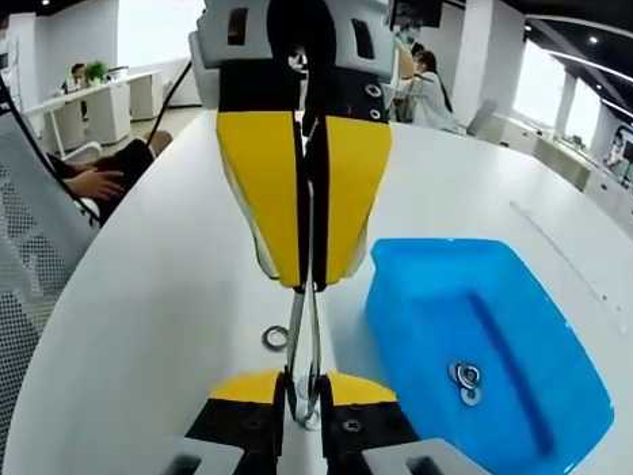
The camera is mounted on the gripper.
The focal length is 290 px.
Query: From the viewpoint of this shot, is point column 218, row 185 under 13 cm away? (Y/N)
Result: N
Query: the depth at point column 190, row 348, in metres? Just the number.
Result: 0.153
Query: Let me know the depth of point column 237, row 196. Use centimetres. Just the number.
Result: 7.4
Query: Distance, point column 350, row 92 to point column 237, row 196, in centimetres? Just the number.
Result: 4.7
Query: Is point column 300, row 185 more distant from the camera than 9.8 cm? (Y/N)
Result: N
